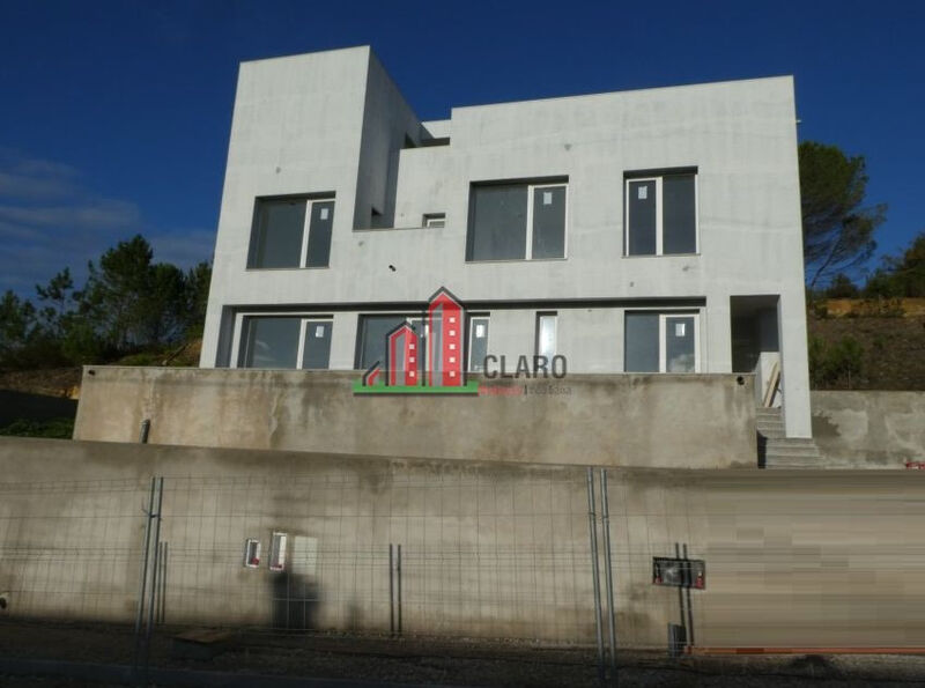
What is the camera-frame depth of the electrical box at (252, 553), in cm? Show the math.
Opposite edges: (253, 538), (251, 568)
Real size across the view ≈ 35.3 cm
Size in the image = √((253 − 251)² + (568 − 538)²) = 30 px
Focal length ≈ 670 px
Depth = focal length × real size / size in the image = 670 × 35.3 / 30 = 788.4 cm
